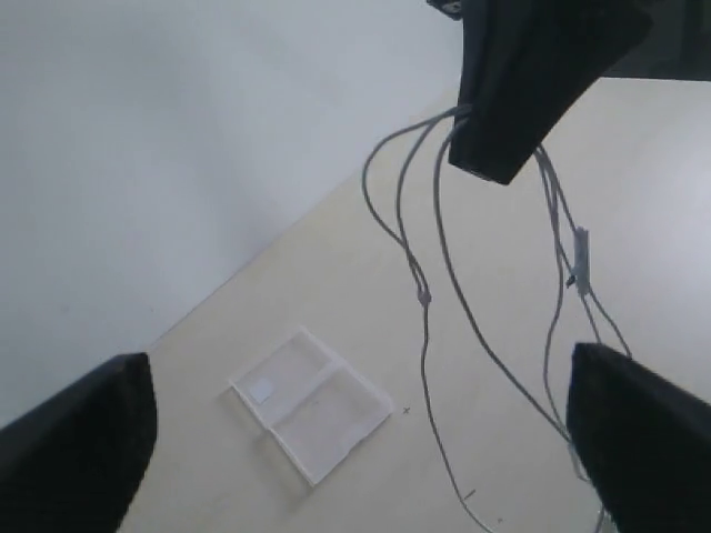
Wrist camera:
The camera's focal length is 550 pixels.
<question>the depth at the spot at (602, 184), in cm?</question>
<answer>74 cm</answer>
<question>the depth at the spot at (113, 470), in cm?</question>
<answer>10 cm</answer>
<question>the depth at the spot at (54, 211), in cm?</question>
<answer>63 cm</answer>
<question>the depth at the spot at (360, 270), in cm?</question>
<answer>75 cm</answer>
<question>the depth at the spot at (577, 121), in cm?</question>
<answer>88 cm</answer>
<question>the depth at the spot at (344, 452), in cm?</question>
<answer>54 cm</answer>
